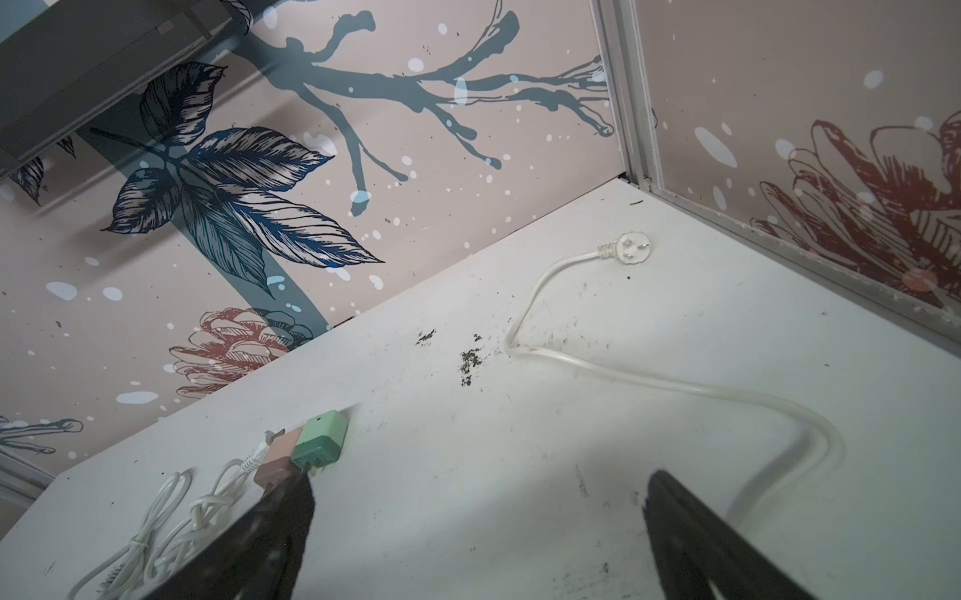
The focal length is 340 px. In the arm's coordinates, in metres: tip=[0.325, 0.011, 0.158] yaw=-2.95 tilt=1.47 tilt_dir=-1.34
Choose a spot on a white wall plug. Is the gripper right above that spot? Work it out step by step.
White wall plug: pixel (632, 248)
Going straight down, the gripper lands: below the image
Gap right in the image: about 0.125 m
Gap up in the image: about 0.264 m
Image right, in the arm's axes = (cos(yaw), sin(yaw)) = (cos(-2.95), sin(-2.95)) = (-0.982, -0.190)
Image up, in the arm's axes = (-sin(yaw), cos(yaw)) = (0.190, -0.982)
Move = gap right * image right + gap up * image up = 0.125 * (-0.982, -0.190) + 0.264 * (0.190, -0.982) = (-0.073, -0.283) m
New position = tip + move = (0.325, 0.011) + (-0.073, -0.283) = (0.252, -0.272) m
Length of the move = sqrt((-0.073)^2 + (-0.283)^2) = 0.292 m
Lined up (within 0.02 m)? 0.292 >= 0.02, so no
